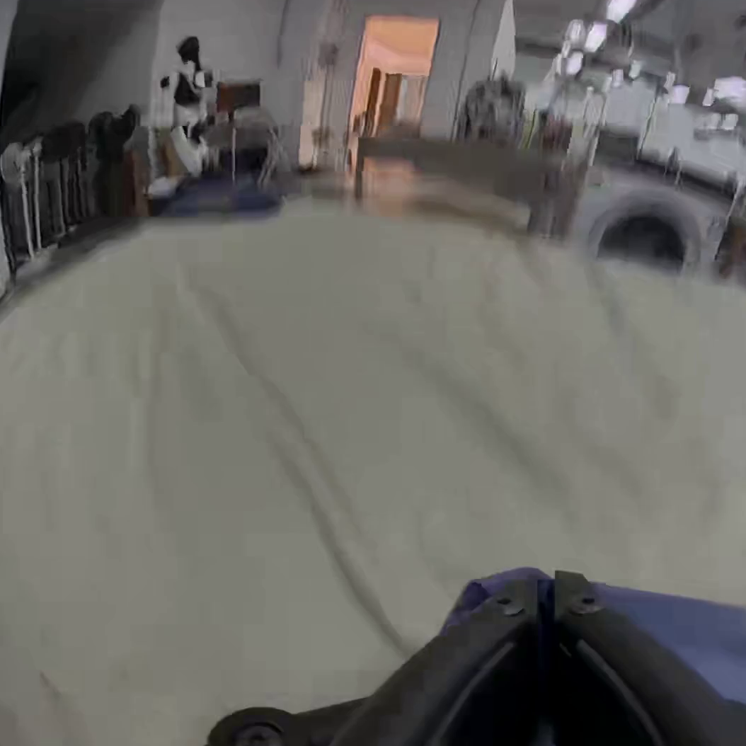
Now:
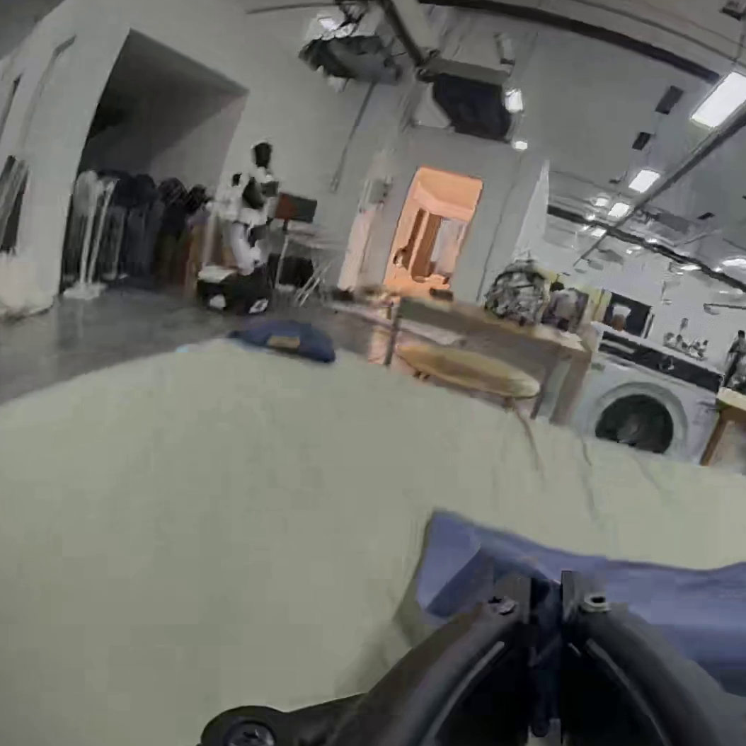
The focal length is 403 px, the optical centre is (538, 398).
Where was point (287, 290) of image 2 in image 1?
[246, 182]
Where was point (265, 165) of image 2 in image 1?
[193, 59]
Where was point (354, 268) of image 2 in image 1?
[313, 139]
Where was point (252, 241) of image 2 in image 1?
[196, 139]
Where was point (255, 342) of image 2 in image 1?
[189, 218]
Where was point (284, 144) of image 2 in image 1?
[212, 36]
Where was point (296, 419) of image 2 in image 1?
[232, 279]
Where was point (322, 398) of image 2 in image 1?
[265, 251]
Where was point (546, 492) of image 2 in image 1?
[550, 311]
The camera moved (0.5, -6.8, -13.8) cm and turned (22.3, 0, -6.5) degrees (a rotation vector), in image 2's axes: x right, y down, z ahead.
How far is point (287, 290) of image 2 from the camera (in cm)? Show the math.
In image 1: (246, 182)
Lens distortion: too large to triangulate
Depth ~ 451.9 cm
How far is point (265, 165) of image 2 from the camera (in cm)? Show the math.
In image 1: (193, 59)
Lens distortion: too large to triangulate
Depth ~ 264.3 cm
